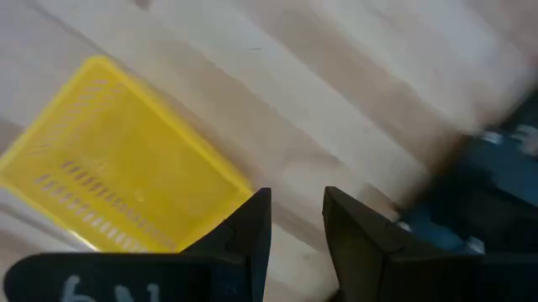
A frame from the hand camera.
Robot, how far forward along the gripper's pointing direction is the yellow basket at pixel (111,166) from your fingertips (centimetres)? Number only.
12.1

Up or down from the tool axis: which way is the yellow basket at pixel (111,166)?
down

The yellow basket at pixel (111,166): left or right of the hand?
left

